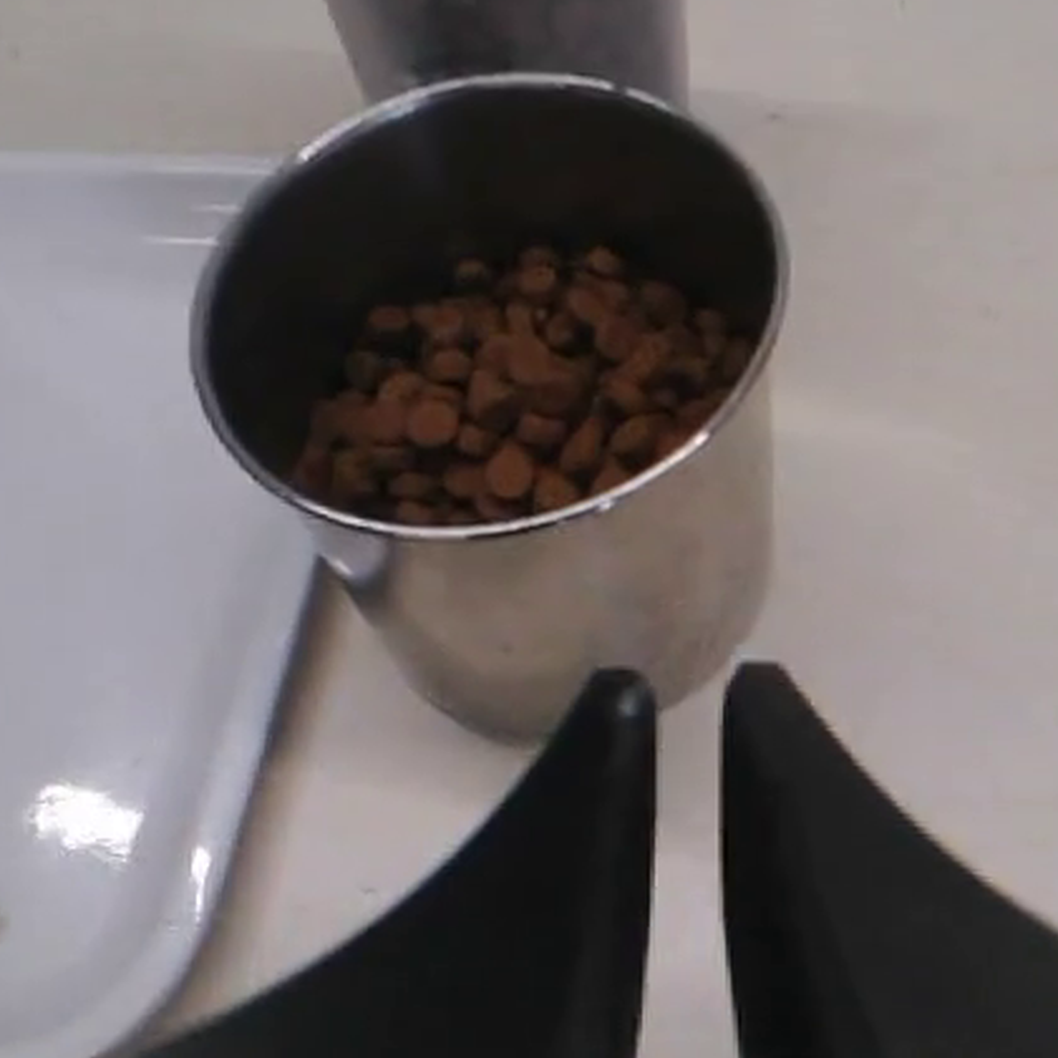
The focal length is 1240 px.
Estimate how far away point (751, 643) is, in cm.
23.0
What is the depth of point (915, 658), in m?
0.226
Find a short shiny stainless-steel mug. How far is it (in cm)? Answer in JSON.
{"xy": [494, 618], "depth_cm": 17.7}
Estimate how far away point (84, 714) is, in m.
0.233
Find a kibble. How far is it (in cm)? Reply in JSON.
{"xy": [512, 396], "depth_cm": 19.5}
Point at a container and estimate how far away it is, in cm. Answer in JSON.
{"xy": [434, 1], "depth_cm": 21.6}
